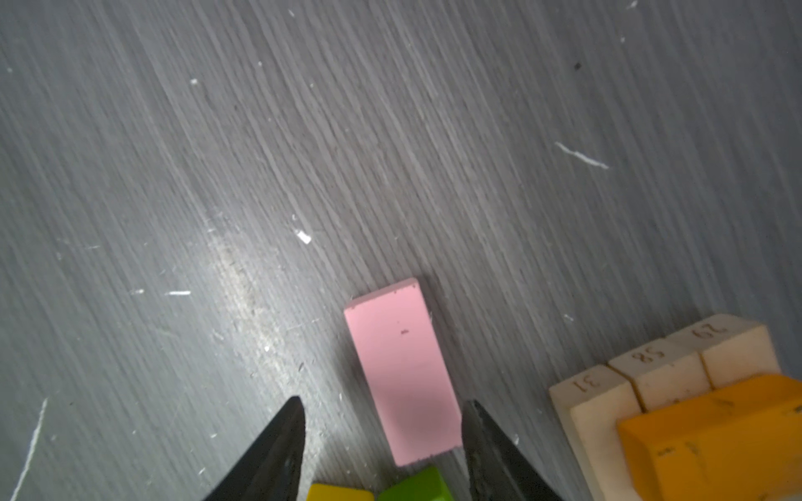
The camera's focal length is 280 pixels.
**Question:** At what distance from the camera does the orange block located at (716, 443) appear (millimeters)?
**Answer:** ~90 mm

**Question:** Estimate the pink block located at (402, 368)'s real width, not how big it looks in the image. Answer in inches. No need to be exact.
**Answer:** ~1 in

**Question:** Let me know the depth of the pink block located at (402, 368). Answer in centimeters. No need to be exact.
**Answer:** ~10 cm

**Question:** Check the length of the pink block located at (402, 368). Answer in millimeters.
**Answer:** ~61 mm

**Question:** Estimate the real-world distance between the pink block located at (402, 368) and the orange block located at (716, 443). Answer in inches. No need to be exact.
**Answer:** ~4 in

